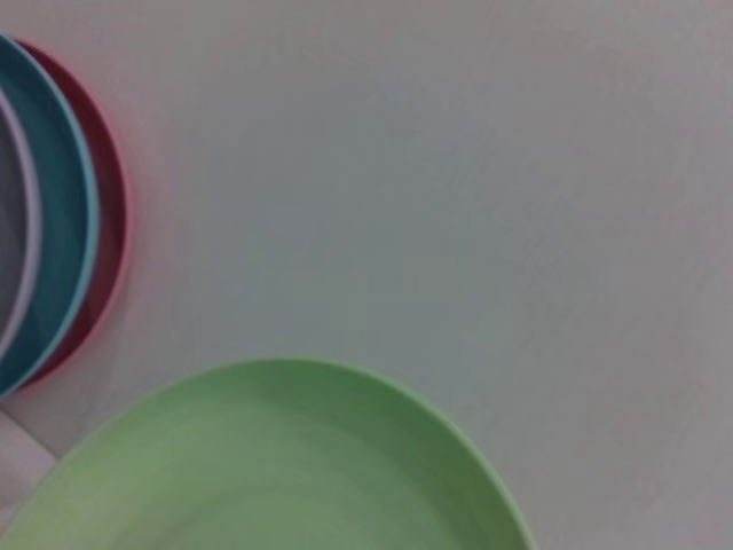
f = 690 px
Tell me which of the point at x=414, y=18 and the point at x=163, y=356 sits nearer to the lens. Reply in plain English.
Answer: That's the point at x=414, y=18.
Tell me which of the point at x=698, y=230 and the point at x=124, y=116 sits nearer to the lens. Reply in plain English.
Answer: That's the point at x=698, y=230.
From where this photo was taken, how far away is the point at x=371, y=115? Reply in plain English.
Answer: Estimated at 32.2 cm.
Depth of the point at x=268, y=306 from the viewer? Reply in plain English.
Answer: Roughly 34.4 cm.
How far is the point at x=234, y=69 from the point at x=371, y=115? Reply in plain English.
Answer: My estimate is 7.1 cm.
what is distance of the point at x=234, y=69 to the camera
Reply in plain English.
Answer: About 33.4 cm.
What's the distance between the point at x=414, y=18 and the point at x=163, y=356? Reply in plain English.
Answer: Roughly 20.8 cm.
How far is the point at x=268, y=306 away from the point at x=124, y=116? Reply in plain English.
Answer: My estimate is 12.0 cm.
